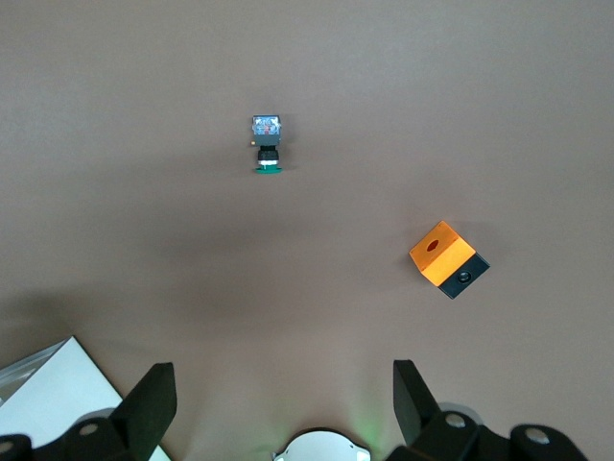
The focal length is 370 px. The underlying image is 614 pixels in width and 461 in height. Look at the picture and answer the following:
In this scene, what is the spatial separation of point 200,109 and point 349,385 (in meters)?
0.528

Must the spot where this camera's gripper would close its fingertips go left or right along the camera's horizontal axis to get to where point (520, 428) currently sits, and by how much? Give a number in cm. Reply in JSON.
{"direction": "right", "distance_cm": 6.6}

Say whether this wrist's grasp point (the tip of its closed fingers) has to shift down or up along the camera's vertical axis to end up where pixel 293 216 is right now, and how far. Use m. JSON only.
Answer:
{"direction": "up", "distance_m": 0.083}

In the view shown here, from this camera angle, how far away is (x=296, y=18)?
0.475 meters

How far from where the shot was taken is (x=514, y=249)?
0.579 metres

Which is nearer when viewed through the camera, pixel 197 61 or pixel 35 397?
pixel 197 61

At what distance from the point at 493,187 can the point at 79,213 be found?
2.070 ft

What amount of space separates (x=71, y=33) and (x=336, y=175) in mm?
400

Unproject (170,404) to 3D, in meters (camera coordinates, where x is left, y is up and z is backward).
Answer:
(0.055, -0.069, -0.146)

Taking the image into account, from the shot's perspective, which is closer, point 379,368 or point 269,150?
point 269,150

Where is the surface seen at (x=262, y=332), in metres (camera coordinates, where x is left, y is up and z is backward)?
(0.081, -0.173, -0.639)

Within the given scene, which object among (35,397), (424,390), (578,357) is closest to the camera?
(424,390)

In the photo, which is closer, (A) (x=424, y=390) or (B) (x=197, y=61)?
(A) (x=424, y=390)

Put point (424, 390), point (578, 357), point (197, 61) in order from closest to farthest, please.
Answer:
1. point (424, 390)
2. point (197, 61)
3. point (578, 357)

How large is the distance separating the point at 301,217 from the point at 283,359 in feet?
0.874

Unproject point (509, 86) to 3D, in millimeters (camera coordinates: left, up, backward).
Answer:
(-271, 196, -498)

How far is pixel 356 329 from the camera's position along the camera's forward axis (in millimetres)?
634

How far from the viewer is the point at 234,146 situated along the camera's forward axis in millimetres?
532

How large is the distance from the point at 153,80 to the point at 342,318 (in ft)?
1.511

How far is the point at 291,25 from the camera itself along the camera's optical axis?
47.8 cm

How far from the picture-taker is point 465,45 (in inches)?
18.97

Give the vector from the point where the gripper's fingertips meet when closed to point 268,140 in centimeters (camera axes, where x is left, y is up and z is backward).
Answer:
(4.5, 18.4, -34.1)

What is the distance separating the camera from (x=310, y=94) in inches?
19.94

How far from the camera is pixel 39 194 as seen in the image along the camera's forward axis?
0.561 m

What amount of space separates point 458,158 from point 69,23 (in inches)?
21.89

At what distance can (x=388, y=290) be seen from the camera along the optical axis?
60.8cm

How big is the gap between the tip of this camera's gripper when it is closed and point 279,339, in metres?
0.498
